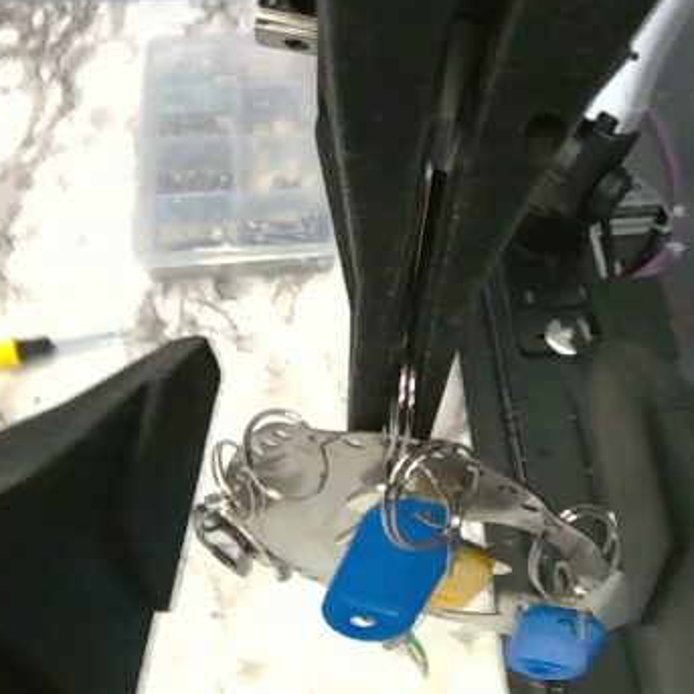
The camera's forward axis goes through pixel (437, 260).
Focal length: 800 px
Q: How many m is the blue tag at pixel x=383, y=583 from the camera along each axis? The axes are x right, y down, z forward; give signed x, y, z.
A: (-0.012, 0.069, 0.169)
Q: What is the camera-relative position of the yellow-tagged key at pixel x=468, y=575, in m, with the axes x right, y down, z forward?
A: (0.007, 0.072, 0.180)
